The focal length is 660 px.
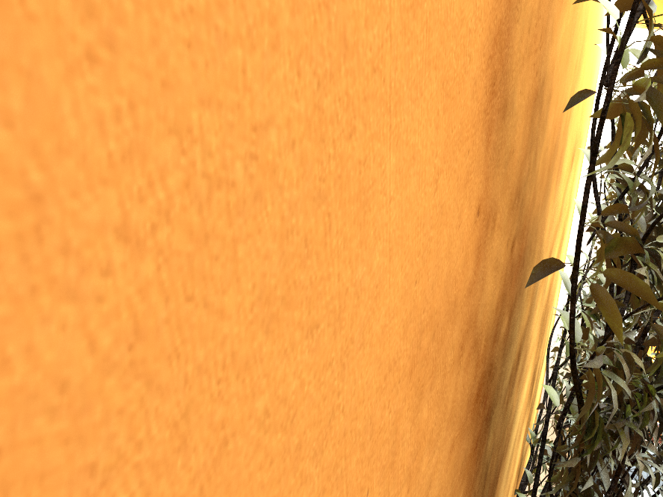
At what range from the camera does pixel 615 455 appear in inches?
49.2

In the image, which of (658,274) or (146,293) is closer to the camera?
(146,293)

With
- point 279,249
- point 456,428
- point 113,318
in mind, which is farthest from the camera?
point 456,428

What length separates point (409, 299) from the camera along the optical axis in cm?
54

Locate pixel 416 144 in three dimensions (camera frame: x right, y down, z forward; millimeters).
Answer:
(61, -75, 478)

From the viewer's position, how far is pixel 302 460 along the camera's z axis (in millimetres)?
371

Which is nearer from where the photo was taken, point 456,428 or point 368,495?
point 368,495

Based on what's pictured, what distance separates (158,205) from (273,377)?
0.13m

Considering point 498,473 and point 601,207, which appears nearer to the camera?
point 601,207

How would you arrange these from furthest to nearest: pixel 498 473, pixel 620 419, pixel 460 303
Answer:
1. pixel 498 473
2. pixel 620 419
3. pixel 460 303

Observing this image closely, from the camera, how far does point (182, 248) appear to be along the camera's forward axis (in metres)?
0.23

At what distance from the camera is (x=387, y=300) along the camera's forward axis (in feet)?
1.56

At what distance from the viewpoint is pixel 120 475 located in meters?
0.22

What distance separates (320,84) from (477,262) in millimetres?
544

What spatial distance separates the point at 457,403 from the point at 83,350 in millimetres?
725

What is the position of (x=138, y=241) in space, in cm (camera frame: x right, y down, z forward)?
(-6, 0, 21)

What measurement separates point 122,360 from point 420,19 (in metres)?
0.32

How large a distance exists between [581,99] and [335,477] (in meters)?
0.96

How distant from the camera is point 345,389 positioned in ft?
1.38

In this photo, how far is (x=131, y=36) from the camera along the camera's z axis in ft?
0.62

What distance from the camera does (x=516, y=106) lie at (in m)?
0.90

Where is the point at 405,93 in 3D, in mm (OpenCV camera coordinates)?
(48, -102, 434)

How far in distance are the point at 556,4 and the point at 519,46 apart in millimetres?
368
